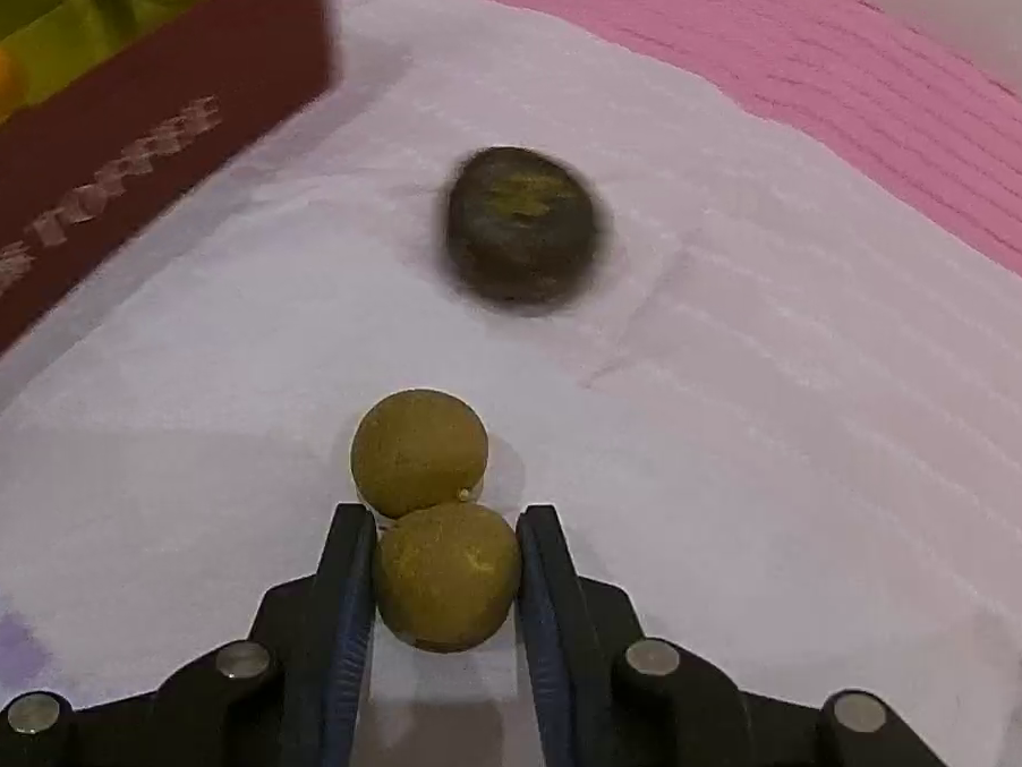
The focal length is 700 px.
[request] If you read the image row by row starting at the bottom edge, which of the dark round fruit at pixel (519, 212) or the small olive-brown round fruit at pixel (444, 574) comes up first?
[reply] The small olive-brown round fruit.
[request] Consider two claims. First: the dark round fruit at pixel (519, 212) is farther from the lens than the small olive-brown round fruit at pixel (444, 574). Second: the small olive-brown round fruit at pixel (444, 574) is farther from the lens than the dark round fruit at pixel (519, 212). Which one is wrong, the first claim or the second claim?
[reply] The second claim.
